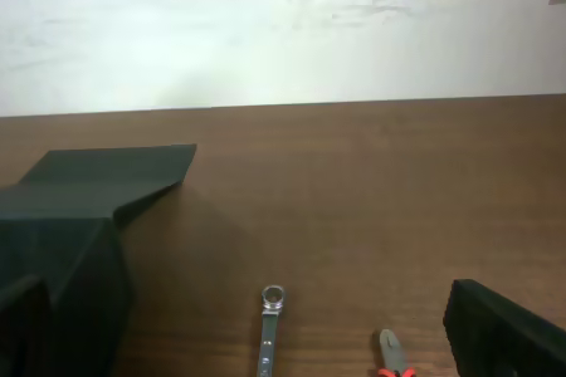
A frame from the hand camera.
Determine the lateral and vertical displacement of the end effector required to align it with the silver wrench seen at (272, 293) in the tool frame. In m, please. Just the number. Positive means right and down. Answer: (0.019, 0.173)
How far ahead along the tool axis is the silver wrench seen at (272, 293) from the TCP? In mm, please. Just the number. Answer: 182
